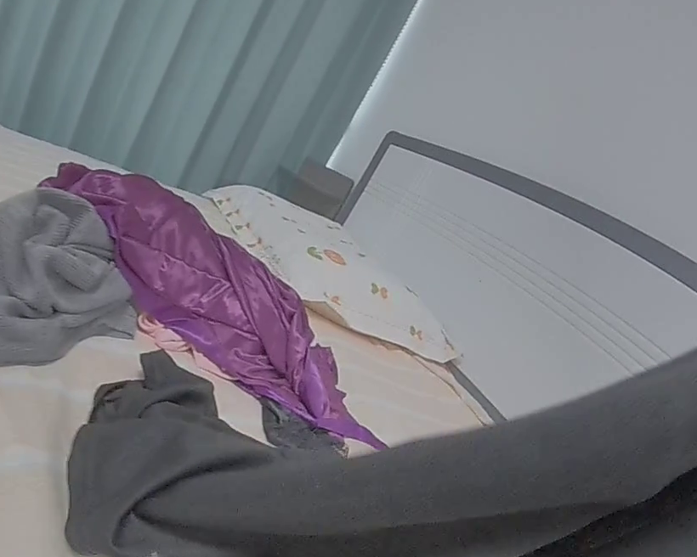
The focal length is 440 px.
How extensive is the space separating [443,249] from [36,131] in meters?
1.306

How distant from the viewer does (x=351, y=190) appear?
5.108 ft

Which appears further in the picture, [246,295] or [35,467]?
[246,295]

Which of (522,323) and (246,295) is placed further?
(522,323)

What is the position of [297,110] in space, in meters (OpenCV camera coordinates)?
(-0.162, -0.638, 1.676)

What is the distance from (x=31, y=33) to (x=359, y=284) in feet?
4.172

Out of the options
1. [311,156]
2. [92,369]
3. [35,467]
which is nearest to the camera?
[35,467]

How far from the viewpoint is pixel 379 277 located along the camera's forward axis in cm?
93.1

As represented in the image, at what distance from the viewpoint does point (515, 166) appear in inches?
43.46

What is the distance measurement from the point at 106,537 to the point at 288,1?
1.695 m

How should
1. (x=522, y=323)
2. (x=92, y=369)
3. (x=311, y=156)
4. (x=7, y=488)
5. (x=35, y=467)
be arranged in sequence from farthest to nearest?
(x=311, y=156) > (x=522, y=323) > (x=92, y=369) > (x=35, y=467) > (x=7, y=488)

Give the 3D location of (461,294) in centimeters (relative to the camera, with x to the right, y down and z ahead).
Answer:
(26.1, 3.2, 106.4)

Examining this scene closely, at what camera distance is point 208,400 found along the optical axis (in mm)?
306

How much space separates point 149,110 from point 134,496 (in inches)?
58.69

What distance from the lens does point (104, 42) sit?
1.203 metres

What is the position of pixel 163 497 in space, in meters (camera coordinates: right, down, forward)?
(-0.079, 0.101, 0.174)

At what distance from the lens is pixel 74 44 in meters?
1.158

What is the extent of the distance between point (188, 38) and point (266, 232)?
85.8cm

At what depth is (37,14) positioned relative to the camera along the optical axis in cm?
106.1

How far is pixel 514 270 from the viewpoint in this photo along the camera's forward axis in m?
0.989

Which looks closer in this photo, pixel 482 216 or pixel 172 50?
pixel 482 216

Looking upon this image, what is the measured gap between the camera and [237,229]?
41.18 inches

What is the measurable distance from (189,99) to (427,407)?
125.9cm
